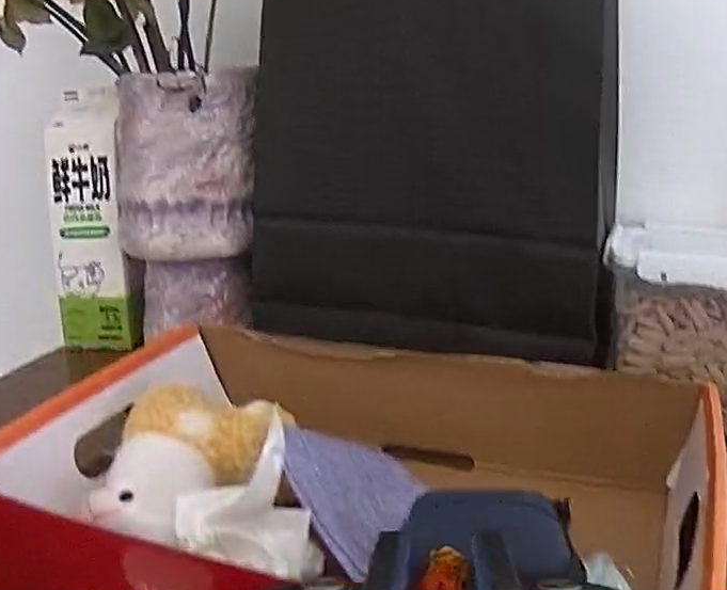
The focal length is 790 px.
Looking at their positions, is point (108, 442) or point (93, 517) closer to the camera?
point (93, 517)

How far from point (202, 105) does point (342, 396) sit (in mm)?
248

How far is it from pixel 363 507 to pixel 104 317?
393 millimetres

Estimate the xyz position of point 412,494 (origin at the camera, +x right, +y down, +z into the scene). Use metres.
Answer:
(0.026, 0.108, 0.420)

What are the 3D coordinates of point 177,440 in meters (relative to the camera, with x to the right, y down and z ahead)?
(-0.093, 0.071, 0.385)

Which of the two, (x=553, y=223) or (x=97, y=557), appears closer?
(x=97, y=557)

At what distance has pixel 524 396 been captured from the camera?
17.55 inches

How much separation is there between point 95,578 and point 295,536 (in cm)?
8.5

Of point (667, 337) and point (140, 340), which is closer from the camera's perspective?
point (667, 337)

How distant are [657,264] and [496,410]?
13.8 cm

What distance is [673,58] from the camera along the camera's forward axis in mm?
544

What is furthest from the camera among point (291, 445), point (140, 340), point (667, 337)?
point (140, 340)

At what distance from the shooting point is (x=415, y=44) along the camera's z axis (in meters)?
0.513

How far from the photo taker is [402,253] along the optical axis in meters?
0.548

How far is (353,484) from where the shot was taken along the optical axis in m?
0.400

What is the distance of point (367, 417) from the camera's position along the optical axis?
1.610 feet

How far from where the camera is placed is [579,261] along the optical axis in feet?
1.614

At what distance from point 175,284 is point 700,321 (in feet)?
1.311

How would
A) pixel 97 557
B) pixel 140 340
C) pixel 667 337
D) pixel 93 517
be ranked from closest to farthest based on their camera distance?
pixel 97 557 → pixel 93 517 → pixel 667 337 → pixel 140 340

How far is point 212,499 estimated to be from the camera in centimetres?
33.9

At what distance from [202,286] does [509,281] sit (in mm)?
252

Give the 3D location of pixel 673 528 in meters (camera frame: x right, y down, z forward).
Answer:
(0.152, 0.115, 0.360)

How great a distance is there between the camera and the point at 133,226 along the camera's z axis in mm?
617
